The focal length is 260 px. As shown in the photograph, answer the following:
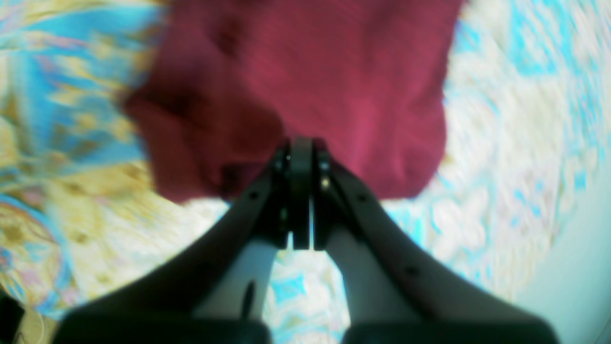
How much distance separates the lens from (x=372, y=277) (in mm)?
65

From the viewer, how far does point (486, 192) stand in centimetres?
25.8

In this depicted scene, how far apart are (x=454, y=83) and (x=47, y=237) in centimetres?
31.3

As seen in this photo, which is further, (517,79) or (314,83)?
(517,79)

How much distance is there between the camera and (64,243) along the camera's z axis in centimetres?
16.1

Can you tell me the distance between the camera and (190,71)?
0.536 feet

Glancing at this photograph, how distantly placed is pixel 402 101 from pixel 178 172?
16.7cm

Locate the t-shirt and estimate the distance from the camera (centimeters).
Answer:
(334, 71), 18.0 centimeters

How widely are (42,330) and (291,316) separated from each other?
0.169 m

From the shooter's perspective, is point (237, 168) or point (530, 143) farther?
point (530, 143)

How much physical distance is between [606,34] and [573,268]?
0.919 feet

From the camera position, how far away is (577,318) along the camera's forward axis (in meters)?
0.366

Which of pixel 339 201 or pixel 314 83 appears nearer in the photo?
pixel 339 201

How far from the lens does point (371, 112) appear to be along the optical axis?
0.192 metres

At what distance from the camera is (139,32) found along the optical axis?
0.496 feet

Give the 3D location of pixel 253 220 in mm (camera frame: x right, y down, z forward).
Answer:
(-14, 13, 72)

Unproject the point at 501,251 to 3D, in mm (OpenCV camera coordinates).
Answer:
(213, 85, 283)

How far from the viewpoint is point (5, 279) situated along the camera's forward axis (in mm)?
156
